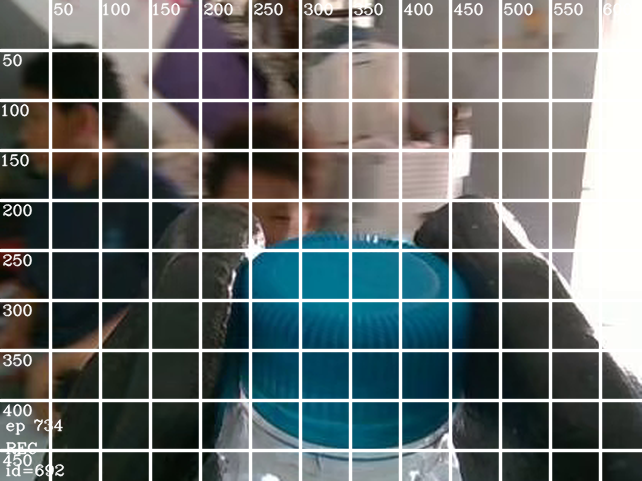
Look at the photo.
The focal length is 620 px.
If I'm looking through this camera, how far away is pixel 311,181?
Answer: 0.893 m
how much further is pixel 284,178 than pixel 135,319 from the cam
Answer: 0.801 m
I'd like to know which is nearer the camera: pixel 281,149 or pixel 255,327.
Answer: Pixel 255,327
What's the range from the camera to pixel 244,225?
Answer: 0.087 m
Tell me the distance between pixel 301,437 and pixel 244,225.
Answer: 0.030 m
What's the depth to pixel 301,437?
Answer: 0.074 m
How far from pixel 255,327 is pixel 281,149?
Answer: 0.807 m
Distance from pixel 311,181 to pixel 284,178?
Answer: 0.045 m
